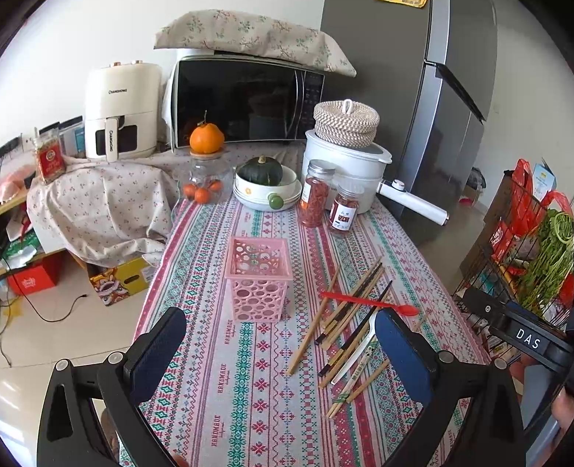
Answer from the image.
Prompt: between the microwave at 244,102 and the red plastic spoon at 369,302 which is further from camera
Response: The microwave

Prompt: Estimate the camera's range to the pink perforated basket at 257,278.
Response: ~245 millimetres

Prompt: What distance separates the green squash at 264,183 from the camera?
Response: ~511 millimetres

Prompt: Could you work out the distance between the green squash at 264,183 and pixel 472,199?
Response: ~2676 millimetres

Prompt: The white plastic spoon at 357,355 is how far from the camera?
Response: ~275 millimetres

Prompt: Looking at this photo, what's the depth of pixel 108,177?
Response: ~447 millimetres

